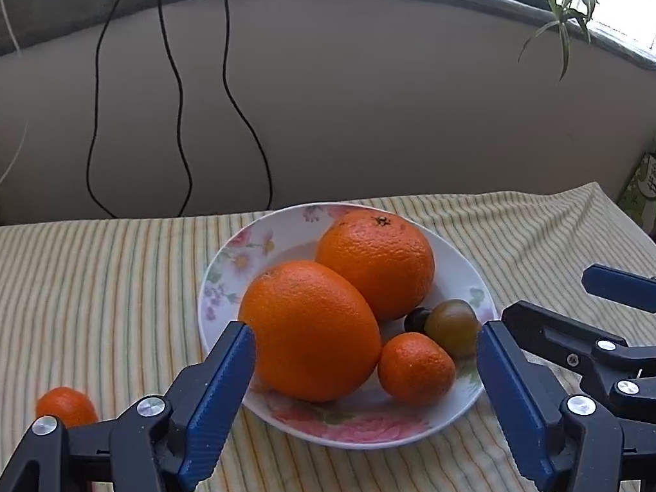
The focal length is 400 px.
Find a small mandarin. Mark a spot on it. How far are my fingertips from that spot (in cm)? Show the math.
Where the fingertips would meet: at (365, 326), depth: about 13.1 cm
Small mandarin: at (416, 369), depth: about 17.1 cm
Ahead = object depth - fingertip depth = 17.1 - 13.1 = 4.0 cm
Right of the fingertips: about 2.3 cm
Down from the fingertips: about 3.2 cm
Straight-line distance = sqrt(ahead^2 + right^2 + down^2) = sqrt(4.0^2 + 2.3^2 + 3.2^2) = 5.6 cm
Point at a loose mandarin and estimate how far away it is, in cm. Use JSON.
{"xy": [65, 408], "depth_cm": 13.4}
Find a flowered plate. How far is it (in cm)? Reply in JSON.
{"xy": [348, 433], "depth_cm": 16.5}
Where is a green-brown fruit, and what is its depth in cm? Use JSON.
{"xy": [455, 327], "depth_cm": 20.3}
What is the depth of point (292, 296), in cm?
16.3
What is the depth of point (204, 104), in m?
0.39
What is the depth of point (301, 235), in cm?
27.0
